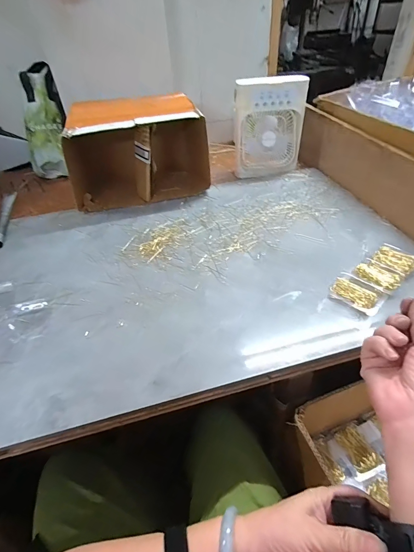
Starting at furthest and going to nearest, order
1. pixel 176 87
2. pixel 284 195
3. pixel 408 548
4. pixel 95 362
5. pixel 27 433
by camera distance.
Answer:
pixel 176 87
pixel 284 195
pixel 95 362
pixel 27 433
pixel 408 548

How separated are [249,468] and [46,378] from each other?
1.235 ft

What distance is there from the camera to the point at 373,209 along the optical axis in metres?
0.752

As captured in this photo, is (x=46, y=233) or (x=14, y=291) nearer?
(x=14, y=291)

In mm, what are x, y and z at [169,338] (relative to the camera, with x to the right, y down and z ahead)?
(-61, 103, 500)

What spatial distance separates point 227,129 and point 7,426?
1.204m

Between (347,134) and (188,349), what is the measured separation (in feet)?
2.211

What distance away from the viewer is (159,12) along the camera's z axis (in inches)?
34.22

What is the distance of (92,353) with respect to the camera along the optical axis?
0.484 meters

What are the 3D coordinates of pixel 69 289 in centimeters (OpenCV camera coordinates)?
(-27.2, 2.7, 60.3)

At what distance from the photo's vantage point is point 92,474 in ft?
2.047

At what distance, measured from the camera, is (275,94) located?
0.817m

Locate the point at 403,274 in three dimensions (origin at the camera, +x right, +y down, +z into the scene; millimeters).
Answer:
(355, -2, 553)

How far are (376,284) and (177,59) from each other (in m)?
0.982

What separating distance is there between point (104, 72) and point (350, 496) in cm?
112.7

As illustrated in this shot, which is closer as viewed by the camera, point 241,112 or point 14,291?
point 14,291

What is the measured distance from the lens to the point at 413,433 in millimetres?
247

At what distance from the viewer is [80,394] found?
1.439 ft

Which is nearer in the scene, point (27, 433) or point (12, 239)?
point (27, 433)

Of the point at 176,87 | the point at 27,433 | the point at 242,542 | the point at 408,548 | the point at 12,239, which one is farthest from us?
the point at 176,87

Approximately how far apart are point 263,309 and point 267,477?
0.960ft

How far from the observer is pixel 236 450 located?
55.7cm

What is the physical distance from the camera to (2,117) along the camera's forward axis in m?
1.025
